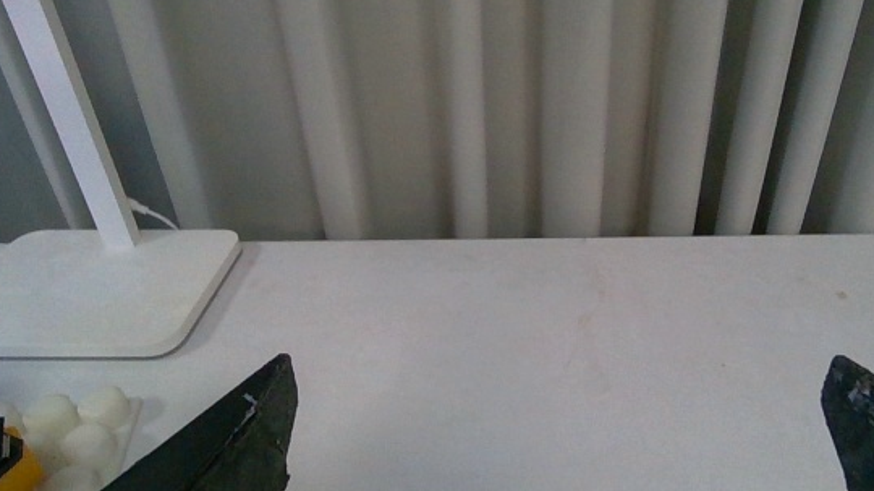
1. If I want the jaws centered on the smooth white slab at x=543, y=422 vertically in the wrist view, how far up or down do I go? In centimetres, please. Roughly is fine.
24 centimeters down.
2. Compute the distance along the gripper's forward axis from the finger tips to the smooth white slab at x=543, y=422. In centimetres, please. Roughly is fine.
22 centimeters.
